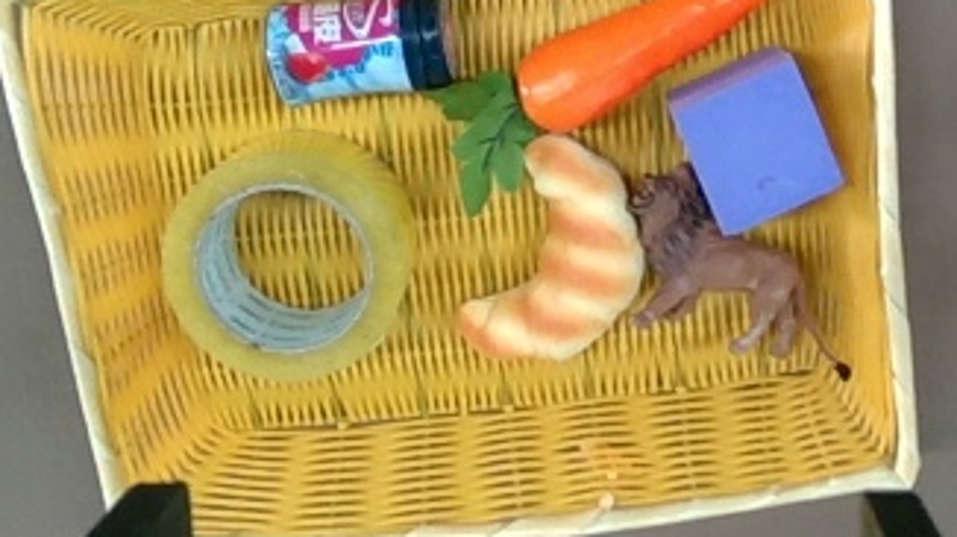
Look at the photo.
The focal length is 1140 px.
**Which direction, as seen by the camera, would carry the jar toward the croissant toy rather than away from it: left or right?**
right

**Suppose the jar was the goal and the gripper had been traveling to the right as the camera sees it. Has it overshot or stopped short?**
overshot

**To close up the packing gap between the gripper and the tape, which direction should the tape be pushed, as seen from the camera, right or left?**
right

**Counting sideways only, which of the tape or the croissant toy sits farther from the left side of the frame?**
the croissant toy

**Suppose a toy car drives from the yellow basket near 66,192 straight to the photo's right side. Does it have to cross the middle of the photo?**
yes

